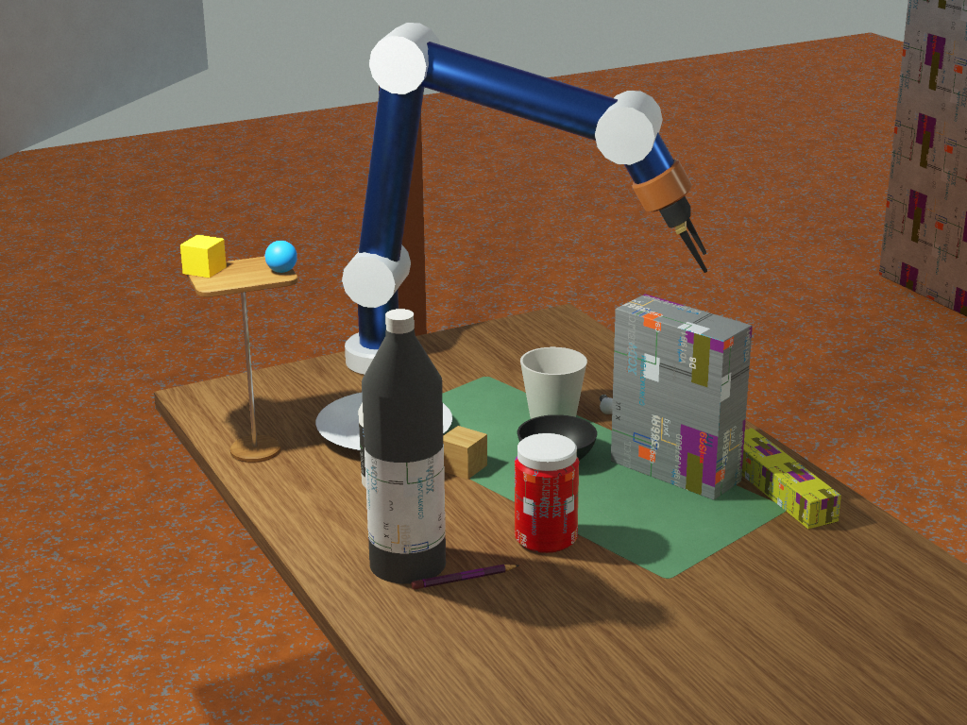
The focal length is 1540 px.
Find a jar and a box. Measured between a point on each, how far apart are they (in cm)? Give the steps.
Jar: pixel (546, 493), depth ≈ 174.8 cm
Box: pixel (788, 482), depth ≈ 186.0 cm
Offset in the image plane ≈ 29.8 cm
Depth offset = 186.0 − 174.8 = 11.2 cm
Straight-line distance = √(offset in the image plane² + depth offset²) = √(29.8² + 11.2²) = 31.8 cm
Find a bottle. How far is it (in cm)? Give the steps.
Position in the image: (404, 457)
Edges: (400, 309), (406, 583)
Size in pixels = √((406 − 400)² + (583 − 309)²) = 274 px
Actual size ≈ 31.8 cm
Depth = focal length × actual size / size in pixels = 1540 × 31.8 / 274 = 178.7 cm
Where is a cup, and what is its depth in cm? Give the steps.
Position in the image: (552, 380)
Edges: (524, 383), (583, 381)
Size in pixels = √((583 − 524)² + (383 − 381)²) = 59 px
Actual size ≈ 7.8 cm
Depth = focal length × actual size / size in pixels = 1540 × 7.8 / 59 = 203.6 cm
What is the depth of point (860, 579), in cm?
173.3
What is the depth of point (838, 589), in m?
1.714
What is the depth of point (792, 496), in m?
1.851
